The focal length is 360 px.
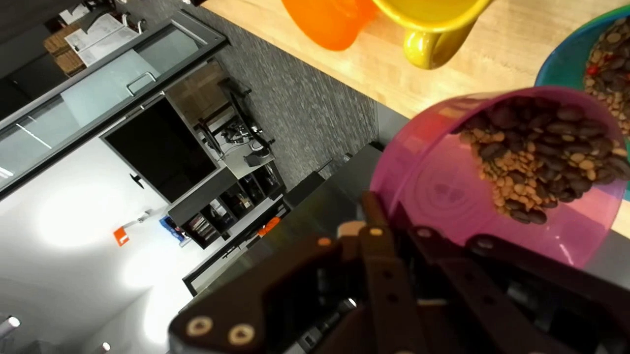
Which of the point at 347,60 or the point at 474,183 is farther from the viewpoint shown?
the point at 347,60

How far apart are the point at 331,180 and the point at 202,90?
2.612m

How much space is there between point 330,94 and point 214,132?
2.487m

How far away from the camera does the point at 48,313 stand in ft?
16.195

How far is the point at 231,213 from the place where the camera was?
497.2cm

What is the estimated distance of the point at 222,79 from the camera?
450.9 centimetres

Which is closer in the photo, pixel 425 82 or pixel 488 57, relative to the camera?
pixel 488 57

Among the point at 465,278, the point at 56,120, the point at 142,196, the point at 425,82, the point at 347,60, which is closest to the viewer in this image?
the point at 465,278

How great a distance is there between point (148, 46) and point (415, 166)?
4.761 m

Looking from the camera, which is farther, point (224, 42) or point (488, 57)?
point (224, 42)

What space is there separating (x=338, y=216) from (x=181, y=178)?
2985 mm

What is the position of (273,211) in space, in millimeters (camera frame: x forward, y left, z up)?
(5079, 587, -478)

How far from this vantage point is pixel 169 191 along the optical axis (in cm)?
467.7

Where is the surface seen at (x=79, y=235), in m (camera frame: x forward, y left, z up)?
(4.580, 2.991, -0.743)

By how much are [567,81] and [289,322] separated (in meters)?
0.223

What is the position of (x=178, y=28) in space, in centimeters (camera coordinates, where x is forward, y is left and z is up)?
(418.5, 158.3, 172.3)

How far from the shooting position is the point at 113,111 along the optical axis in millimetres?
3843

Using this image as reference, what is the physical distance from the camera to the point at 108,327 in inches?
220.02

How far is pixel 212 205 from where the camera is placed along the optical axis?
4.801 meters

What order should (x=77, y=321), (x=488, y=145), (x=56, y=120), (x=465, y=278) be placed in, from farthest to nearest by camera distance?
(x=77, y=321) > (x=56, y=120) > (x=488, y=145) > (x=465, y=278)

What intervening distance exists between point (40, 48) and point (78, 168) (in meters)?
1.608

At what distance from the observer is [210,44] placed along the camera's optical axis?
3.828 metres

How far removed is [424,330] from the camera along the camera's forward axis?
81 mm
